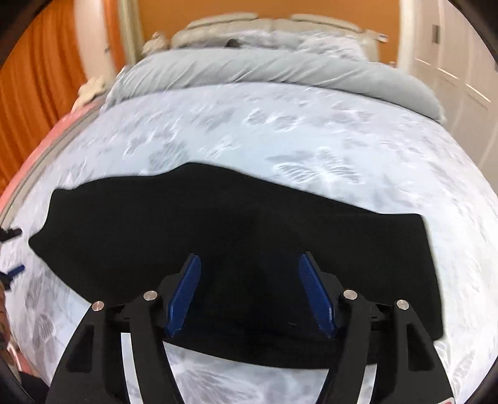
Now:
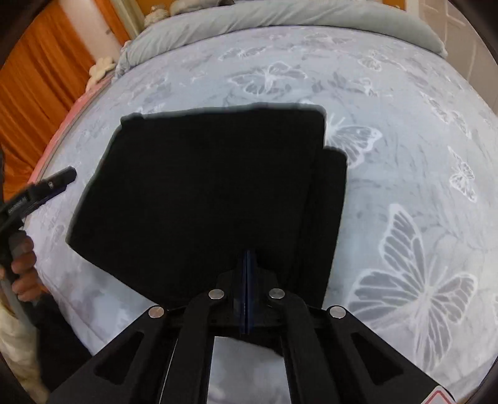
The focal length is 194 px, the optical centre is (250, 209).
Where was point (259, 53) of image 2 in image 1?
[293, 126]
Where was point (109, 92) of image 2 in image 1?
[97, 124]
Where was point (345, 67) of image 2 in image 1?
[388, 164]
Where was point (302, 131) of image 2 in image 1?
[391, 278]
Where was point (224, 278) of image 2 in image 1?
on the gripper
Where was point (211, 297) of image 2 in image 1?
on the gripper
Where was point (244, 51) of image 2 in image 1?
[273, 117]
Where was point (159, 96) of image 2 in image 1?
[173, 163]
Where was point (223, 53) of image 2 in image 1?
[246, 114]
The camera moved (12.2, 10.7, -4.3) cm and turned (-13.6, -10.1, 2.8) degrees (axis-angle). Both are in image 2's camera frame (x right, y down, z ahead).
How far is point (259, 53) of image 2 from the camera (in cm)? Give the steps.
Match in image 1: (293, 126)
Lens distortion: too large to triangulate
Depth ~ 35.1 cm
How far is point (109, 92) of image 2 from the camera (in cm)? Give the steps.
Match in image 1: (97, 124)
Lens distortion: too large to triangulate
Depth ~ 66.0 cm
